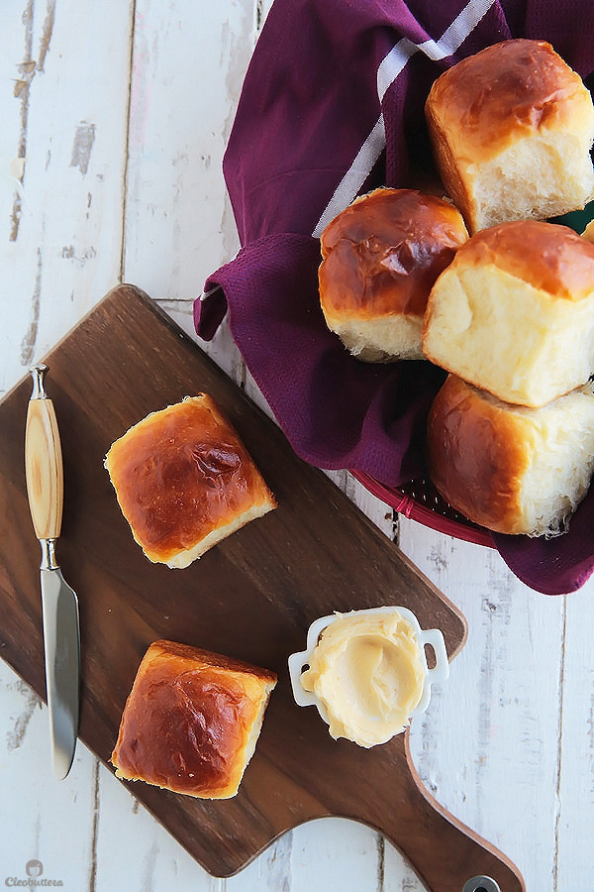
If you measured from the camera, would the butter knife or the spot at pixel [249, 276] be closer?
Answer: the spot at pixel [249, 276]
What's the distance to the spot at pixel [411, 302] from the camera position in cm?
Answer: approximately 45.4 centimeters
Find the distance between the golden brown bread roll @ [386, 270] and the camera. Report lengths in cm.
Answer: approximately 45.2 centimeters
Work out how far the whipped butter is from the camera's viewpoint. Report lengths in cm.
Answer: approximately 53.8 centimeters
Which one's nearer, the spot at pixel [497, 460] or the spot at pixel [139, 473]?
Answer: the spot at pixel [497, 460]
